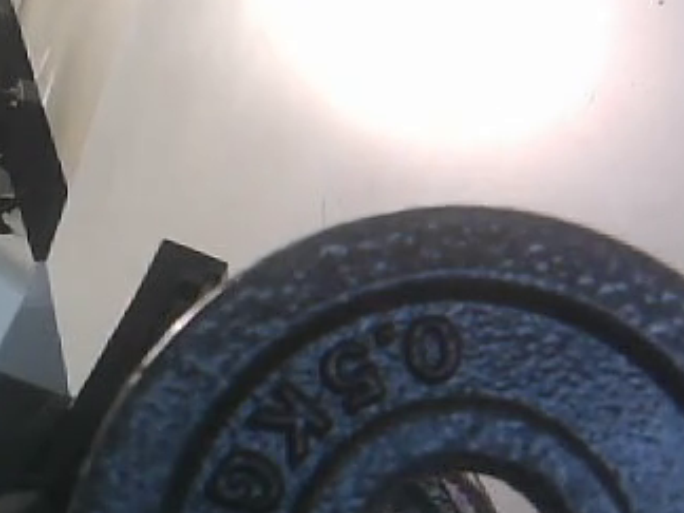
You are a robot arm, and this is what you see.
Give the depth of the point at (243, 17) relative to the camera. Roughly 654 mm from the viewpoint.
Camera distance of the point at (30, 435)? About 236 mm from the camera.
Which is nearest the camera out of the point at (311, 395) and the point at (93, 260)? Going with the point at (311, 395).
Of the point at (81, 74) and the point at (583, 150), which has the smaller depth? The closer one is the point at (583, 150).
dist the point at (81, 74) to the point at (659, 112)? Somewhere around 866 mm.
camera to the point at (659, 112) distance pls I'd estimate 293 mm.
